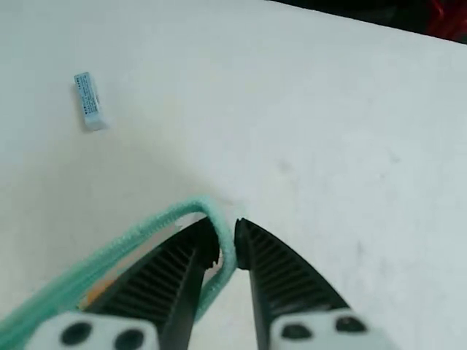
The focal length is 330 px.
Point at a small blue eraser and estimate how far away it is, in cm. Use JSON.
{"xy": [88, 100], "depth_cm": 33.7}
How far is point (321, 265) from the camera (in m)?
0.309
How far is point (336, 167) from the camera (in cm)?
33.2
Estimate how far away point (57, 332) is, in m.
0.073
